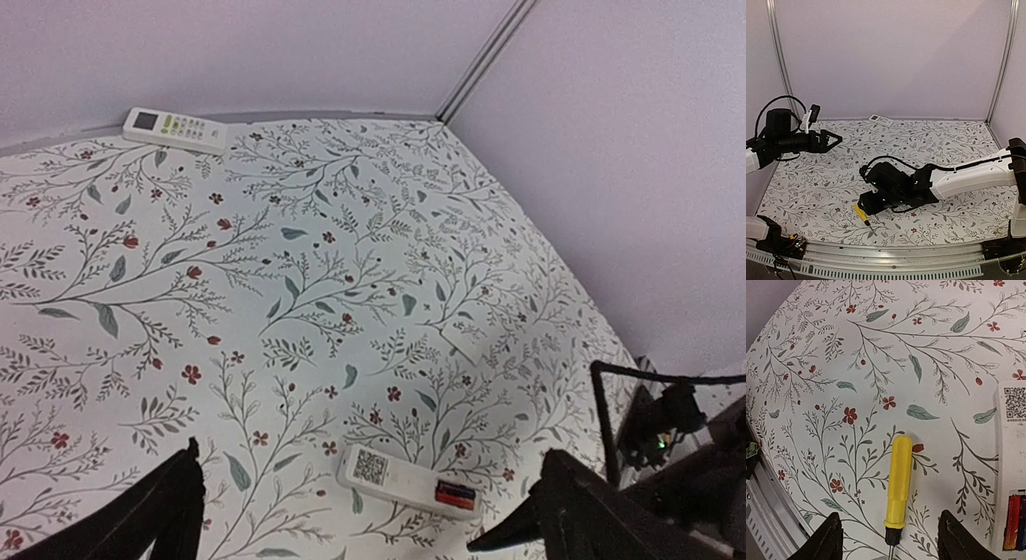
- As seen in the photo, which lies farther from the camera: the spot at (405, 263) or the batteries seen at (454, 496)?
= spot at (405, 263)
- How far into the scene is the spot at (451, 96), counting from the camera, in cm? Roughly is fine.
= 87
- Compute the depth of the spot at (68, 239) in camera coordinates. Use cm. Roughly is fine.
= 31
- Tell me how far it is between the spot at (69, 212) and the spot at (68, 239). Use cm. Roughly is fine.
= 4
